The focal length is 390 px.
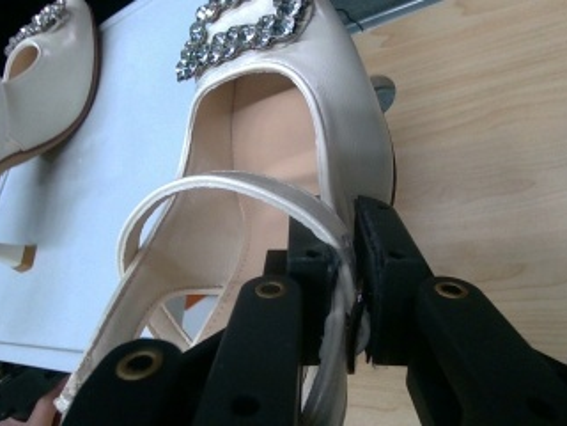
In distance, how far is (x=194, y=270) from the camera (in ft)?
0.546

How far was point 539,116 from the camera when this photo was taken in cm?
26.4

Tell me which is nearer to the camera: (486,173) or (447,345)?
(447,345)

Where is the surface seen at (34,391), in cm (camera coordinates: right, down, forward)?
(-23.9, 17.2, 37.9)

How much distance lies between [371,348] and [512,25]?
32.6 centimetres

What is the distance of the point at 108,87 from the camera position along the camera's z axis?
284 millimetres

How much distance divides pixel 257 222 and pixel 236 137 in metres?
0.045

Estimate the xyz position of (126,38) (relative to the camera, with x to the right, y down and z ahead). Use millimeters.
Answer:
(-116, -130, 290)

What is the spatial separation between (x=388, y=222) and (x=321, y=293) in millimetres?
24

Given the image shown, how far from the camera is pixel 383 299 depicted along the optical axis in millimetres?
76

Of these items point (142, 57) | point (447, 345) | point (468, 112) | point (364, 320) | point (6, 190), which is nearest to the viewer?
point (447, 345)

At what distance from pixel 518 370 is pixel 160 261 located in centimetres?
12.7

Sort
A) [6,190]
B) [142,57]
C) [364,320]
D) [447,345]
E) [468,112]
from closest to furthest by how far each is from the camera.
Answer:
[447,345], [364,320], [142,57], [468,112], [6,190]

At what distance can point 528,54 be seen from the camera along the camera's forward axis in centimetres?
28.3

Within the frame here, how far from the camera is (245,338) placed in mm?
61

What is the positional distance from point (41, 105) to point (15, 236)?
100mm

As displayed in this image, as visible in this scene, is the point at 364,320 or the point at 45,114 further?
the point at 45,114

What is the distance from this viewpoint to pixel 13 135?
254 millimetres

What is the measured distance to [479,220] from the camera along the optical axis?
0.266 meters

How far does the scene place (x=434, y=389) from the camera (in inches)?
2.59

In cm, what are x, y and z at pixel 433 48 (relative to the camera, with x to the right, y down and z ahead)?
(13.3, -14.5, 33.4)

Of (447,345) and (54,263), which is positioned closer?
(447,345)
